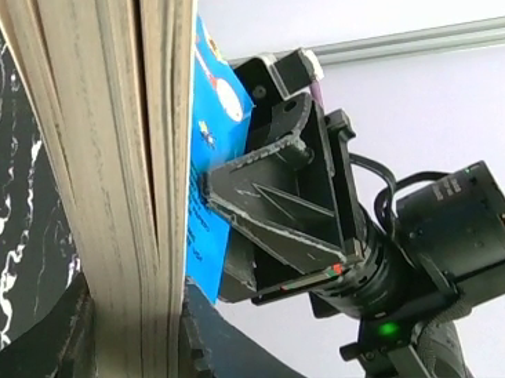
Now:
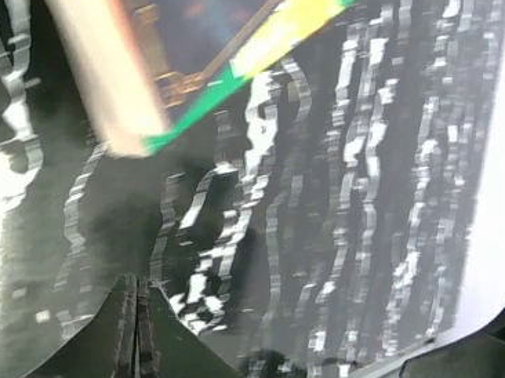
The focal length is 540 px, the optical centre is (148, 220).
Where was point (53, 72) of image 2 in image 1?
out of view
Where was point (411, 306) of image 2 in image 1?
out of view
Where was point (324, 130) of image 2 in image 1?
out of view
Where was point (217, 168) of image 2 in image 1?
out of view
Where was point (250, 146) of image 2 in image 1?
out of view
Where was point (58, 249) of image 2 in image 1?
out of view
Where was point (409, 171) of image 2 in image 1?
hidden
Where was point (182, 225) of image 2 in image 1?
out of view
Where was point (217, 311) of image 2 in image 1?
out of view
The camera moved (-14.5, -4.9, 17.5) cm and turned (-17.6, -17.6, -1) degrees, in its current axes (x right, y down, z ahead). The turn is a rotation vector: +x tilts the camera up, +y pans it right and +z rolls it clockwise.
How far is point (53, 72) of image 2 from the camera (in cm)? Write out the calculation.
Match in image 1: out of view, so can't triangulate
Depth by eye ≈ 18.6 cm
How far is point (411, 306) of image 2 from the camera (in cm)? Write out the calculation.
Match in image 1: out of view, so can't triangulate
Depth by eye ≈ 55.7 cm
